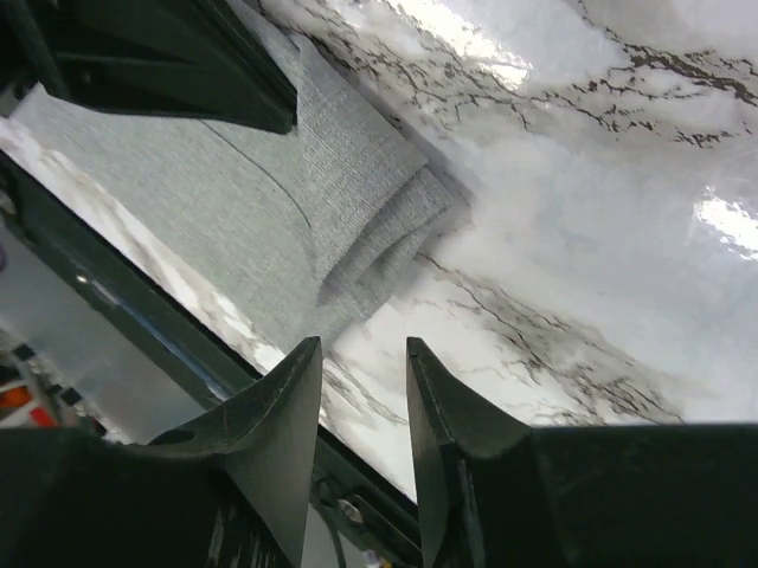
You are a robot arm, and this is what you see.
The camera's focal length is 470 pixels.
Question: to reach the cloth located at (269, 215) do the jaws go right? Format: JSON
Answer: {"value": false}

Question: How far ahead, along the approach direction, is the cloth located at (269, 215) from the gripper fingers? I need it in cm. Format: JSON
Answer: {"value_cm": 10.2}

